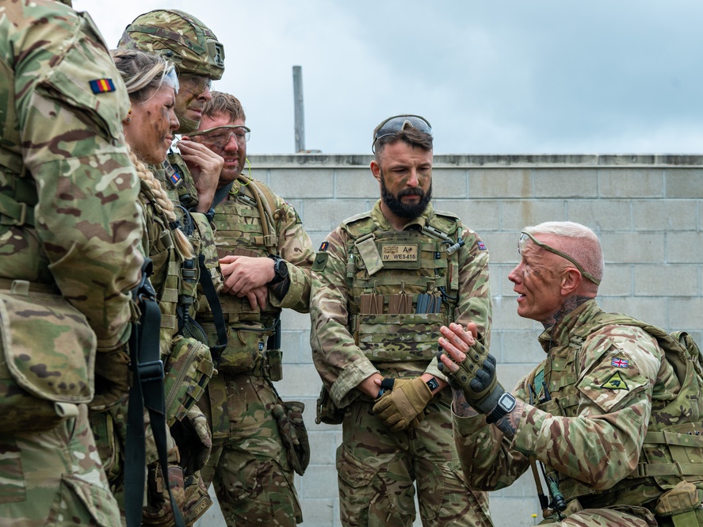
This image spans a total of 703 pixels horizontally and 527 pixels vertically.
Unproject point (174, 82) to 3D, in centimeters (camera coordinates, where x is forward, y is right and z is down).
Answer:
(345, -62, -64)

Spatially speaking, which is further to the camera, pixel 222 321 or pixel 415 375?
pixel 415 375

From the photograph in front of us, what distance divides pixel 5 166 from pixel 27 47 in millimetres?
291

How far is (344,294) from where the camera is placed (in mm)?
5356

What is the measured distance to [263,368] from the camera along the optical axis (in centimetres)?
515

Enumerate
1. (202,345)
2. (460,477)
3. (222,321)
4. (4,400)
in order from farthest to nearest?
(460,477)
(222,321)
(202,345)
(4,400)

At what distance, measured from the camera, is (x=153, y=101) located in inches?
133

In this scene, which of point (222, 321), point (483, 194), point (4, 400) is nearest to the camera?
point (4, 400)

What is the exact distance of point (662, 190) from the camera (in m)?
7.20

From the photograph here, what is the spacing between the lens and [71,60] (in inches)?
92.2

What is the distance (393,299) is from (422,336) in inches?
9.8

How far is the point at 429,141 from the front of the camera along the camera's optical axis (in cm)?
548

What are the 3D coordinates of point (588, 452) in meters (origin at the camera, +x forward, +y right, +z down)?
(3.50, 0.85, 0.67)

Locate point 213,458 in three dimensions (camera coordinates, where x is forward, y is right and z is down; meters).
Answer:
(4.99, -0.70, 0.99)

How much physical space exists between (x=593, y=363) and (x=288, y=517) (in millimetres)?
2030

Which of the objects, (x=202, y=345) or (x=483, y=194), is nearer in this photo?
(x=202, y=345)

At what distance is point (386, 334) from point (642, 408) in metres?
1.85

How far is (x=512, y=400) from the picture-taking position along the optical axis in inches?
144

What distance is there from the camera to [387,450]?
508 cm

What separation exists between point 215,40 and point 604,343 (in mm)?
2440

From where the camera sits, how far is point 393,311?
5.23 metres

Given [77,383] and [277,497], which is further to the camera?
[277,497]

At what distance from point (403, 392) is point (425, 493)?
1.83ft
